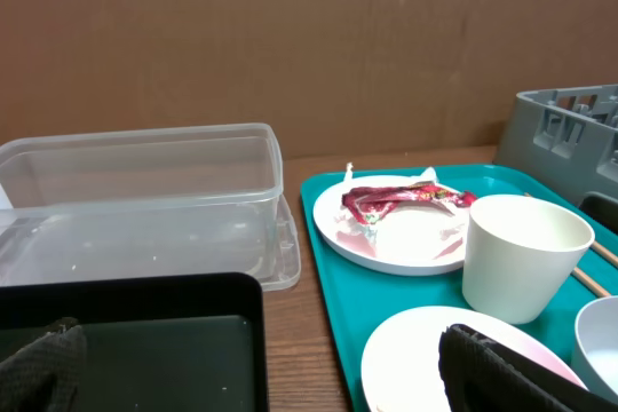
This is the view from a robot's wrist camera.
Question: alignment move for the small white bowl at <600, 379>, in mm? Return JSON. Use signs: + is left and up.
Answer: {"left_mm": -187, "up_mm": -103}

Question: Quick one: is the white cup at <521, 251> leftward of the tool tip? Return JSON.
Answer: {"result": false}

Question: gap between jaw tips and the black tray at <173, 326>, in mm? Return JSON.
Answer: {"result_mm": 241}

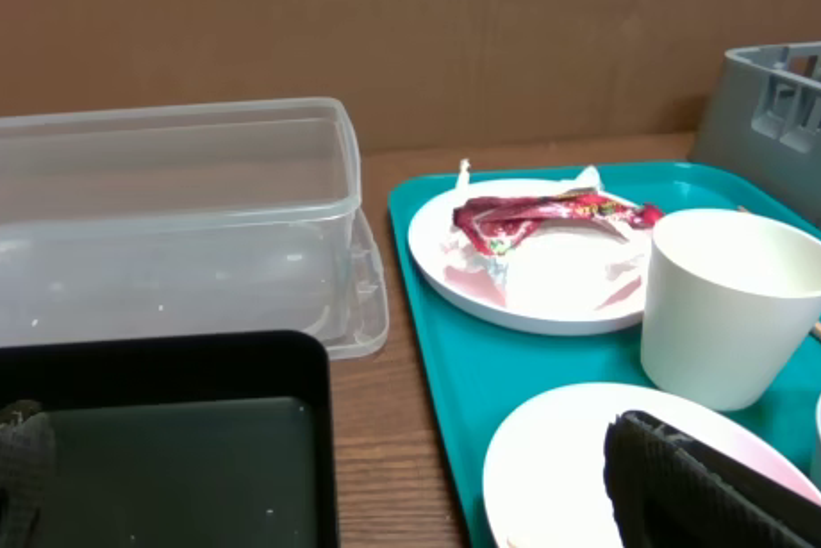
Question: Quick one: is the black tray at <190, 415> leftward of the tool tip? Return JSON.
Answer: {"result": true}

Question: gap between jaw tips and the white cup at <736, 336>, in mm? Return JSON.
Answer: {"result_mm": 250}

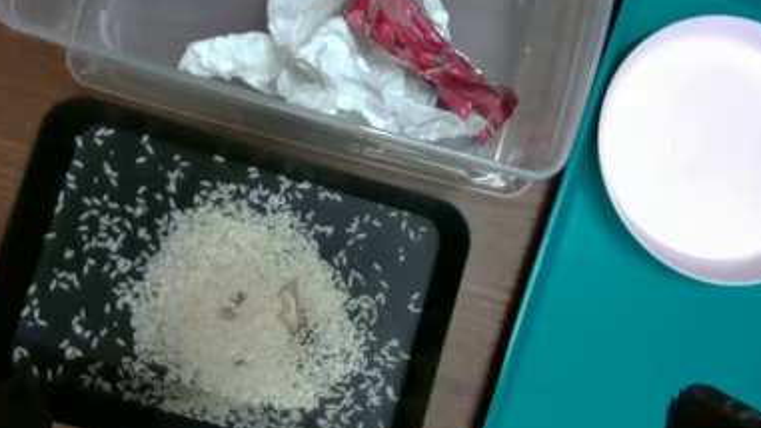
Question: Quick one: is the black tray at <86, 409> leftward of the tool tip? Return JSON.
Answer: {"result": true}

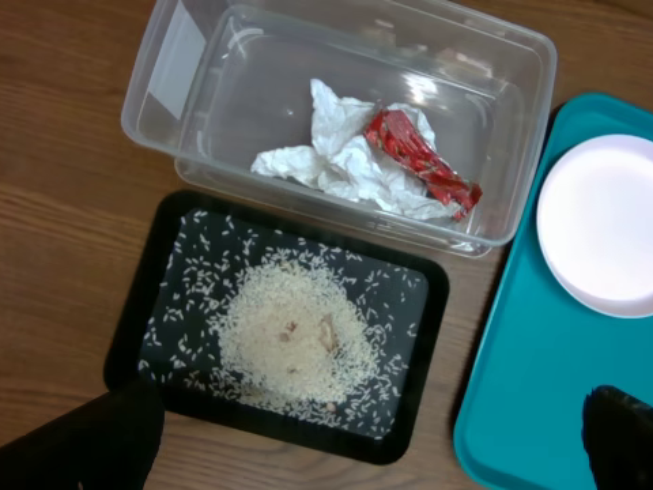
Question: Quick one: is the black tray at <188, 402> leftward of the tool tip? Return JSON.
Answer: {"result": true}

